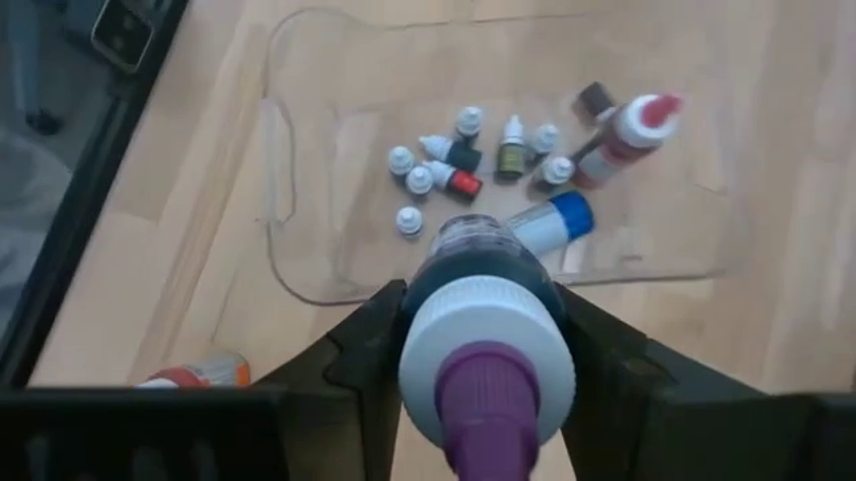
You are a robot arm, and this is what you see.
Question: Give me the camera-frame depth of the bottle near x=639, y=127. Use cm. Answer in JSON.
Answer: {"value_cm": 24.3}

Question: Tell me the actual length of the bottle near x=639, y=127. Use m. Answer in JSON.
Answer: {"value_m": 0.085}

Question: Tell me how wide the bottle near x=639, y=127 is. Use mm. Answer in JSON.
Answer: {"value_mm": 31}

